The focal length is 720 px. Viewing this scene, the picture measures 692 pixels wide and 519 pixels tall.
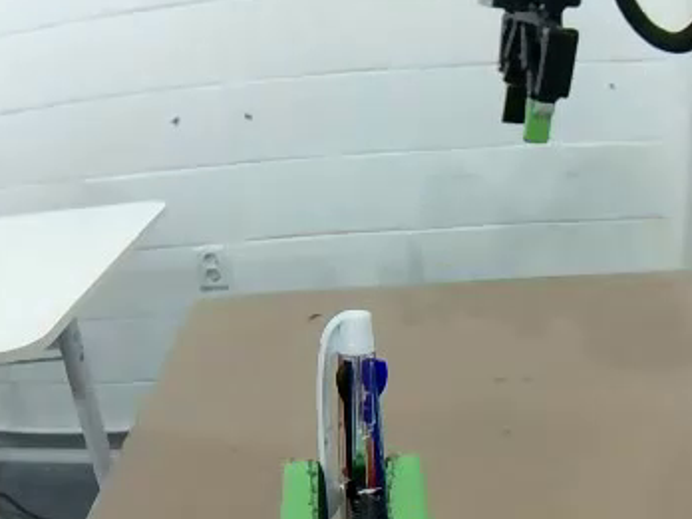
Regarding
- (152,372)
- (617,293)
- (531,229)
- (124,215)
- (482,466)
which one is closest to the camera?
(482,466)

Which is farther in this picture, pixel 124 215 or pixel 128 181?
pixel 128 181

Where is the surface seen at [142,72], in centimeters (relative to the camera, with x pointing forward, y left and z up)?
(163.3, 48.1, 45.0)

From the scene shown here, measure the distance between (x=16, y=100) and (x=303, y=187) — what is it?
2.503ft

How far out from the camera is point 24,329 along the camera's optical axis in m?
0.775

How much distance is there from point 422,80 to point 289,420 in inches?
47.59

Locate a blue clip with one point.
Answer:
(376, 376)

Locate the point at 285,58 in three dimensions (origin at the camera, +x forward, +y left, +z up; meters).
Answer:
(1.615, 0.137, 0.464)

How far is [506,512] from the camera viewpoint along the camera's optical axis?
44.2 cm

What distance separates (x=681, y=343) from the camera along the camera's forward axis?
2.067 ft

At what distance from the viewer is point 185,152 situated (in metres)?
1.707

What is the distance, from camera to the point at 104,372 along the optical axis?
1973 millimetres

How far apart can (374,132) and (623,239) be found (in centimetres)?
67.5

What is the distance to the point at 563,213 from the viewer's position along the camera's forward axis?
1713mm

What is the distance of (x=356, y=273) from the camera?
5.936 feet

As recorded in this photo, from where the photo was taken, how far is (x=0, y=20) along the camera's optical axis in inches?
62.38

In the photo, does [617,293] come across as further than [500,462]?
Yes

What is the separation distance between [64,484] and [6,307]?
1318 mm
